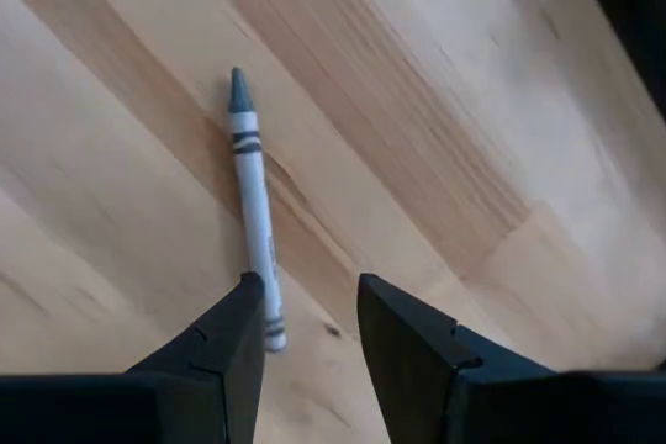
### Is the gripper's aim off the grey crayon by no more than 0.036 meters? (yes/no)
yes

### How much approach distance remains between the fingertips and the grey crayon? Tell me briefly.
About 0.023 meters along the axis.

